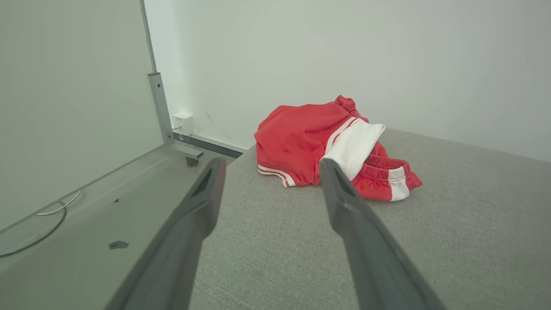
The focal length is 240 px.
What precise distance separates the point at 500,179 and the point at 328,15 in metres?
0.58

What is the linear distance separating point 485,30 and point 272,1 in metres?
0.57

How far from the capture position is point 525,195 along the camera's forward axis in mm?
327

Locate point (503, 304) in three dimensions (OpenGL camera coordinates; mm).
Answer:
(215, -141, -214)

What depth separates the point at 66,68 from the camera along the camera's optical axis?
647 millimetres

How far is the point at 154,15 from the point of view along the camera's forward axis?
856 millimetres

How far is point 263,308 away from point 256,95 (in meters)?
0.78

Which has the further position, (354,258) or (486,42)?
(486,42)

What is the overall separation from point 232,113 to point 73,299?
2.536 feet

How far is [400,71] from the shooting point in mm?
670

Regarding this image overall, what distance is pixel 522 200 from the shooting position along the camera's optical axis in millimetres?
318

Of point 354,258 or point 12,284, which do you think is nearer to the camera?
point 354,258

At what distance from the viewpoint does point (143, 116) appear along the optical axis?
2.966ft

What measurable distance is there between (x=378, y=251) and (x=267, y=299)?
207mm

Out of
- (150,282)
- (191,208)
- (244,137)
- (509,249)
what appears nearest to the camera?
(150,282)

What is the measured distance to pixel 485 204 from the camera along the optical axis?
0.31 m

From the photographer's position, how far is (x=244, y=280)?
0.807 feet

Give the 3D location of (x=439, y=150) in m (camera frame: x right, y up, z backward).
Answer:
(0.306, 0.008, -0.445)

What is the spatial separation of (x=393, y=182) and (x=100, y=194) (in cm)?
103.0

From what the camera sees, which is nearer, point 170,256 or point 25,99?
point 170,256

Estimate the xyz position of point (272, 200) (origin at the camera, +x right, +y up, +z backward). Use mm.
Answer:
(-4, -65, -337)

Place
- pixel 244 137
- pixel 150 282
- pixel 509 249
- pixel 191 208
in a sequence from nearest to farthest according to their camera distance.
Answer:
pixel 150 282 < pixel 191 208 < pixel 509 249 < pixel 244 137

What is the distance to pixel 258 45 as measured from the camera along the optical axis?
81.5 centimetres
